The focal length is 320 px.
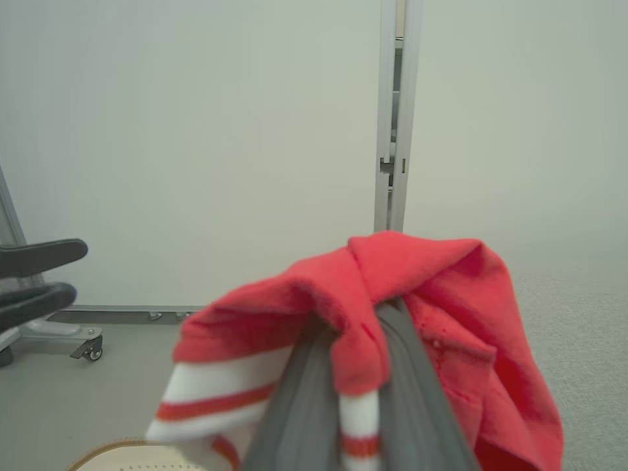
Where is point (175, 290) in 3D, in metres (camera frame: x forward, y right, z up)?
(0.953, -0.391, -0.156)

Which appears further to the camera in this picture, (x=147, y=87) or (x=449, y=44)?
(x=147, y=87)

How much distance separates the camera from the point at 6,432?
0.691 metres

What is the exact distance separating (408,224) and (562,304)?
0.448 meters

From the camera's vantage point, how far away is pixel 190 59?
0.728 m

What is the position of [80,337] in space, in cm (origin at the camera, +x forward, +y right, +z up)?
(87.2, -60.1, -26.5)

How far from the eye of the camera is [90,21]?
714 mm

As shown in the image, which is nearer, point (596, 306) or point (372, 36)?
point (596, 306)

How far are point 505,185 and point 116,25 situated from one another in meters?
0.966

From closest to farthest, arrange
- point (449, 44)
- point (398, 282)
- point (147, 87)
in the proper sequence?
point (398, 282) → point (449, 44) → point (147, 87)

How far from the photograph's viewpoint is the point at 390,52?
27.19 inches

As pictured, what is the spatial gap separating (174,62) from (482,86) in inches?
27.26

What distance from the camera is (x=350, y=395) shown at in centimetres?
6.2

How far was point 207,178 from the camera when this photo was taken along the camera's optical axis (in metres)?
0.825

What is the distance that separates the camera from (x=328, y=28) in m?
0.683

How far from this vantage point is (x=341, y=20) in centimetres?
67.6

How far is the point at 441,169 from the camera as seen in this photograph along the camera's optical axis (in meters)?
0.763

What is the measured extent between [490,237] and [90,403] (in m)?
1.038

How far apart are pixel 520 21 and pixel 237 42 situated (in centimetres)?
61.7

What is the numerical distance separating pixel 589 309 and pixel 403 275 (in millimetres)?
452

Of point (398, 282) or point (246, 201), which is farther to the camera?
point (246, 201)

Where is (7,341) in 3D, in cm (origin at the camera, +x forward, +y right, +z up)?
(83.9, -76.1, -26.5)

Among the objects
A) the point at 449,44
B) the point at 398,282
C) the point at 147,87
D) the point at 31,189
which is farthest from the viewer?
the point at 31,189
